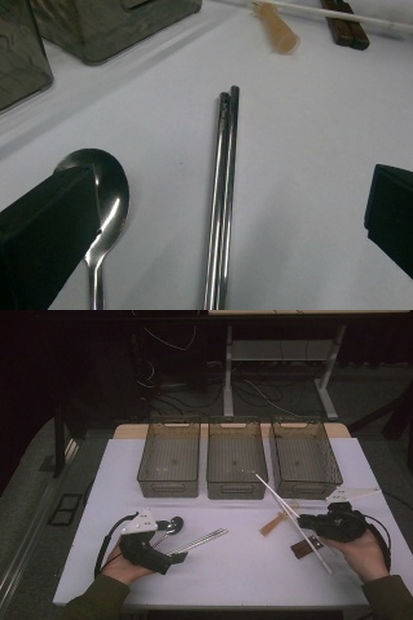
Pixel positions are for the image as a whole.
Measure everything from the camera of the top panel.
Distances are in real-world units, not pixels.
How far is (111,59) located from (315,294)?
0.685 feet

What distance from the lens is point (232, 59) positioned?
0.245 meters

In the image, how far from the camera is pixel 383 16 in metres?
0.364

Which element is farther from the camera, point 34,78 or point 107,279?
point 34,78

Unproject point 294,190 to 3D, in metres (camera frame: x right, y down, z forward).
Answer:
(0.053, 0.021, 0.168)

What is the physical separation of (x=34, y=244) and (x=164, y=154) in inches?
4.41

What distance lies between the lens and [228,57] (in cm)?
24.7

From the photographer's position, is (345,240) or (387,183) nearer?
(387,183)

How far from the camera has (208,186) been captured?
0.527 feet

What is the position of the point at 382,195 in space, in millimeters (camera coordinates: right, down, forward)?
(46, 11, 72)

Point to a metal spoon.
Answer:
(102, 199)

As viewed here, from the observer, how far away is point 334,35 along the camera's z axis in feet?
0.974

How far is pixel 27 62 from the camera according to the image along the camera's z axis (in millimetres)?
169

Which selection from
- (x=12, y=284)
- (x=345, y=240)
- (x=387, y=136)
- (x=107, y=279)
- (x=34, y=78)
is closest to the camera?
(x=12, y=284)

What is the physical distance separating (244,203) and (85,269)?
85mm

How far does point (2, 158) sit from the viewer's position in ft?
0.499

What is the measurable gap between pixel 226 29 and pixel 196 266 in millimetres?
232

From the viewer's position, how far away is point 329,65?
26.6 centimetres
